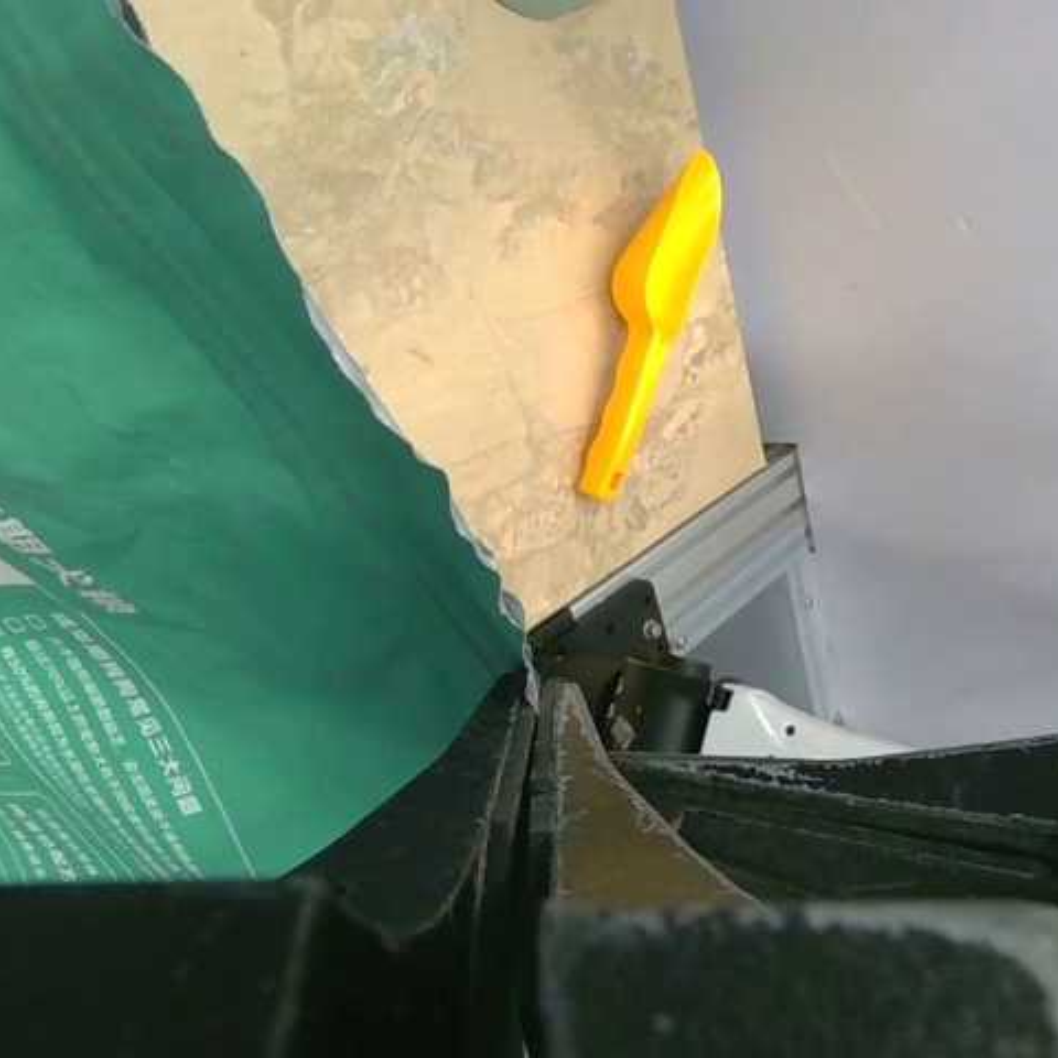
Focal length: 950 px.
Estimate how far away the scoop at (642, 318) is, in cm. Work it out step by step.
True size: about 22.6 cm
Edge pixels: (583, 491), (699, 153)
Size in pixels = sqrt((699 - 583)^2 + (491 - 153)^2) = 357 px
Distance from the camera = focal length * true size / size in pixels = 950 * 22.6 / 357 = 60.1 cm
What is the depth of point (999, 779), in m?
0.127
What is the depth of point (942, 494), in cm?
70.4
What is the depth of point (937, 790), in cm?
13.0
